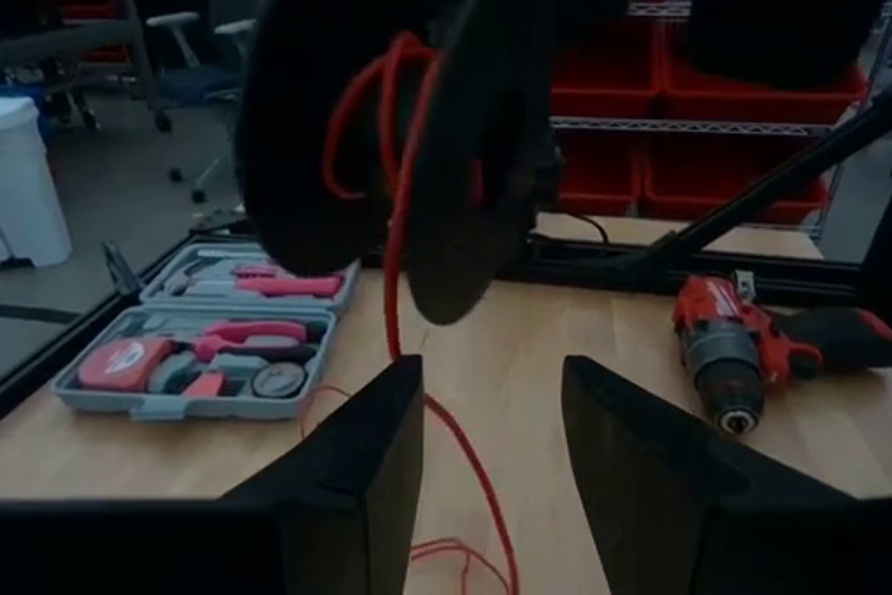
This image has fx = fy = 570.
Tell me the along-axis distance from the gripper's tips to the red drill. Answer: 290 mm
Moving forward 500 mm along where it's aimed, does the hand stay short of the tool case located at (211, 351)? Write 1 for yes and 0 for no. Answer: 0
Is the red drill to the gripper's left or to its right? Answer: right
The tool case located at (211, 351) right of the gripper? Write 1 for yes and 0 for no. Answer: 0
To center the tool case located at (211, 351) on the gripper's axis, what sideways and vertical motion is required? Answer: left 206 mm, down 162 mm
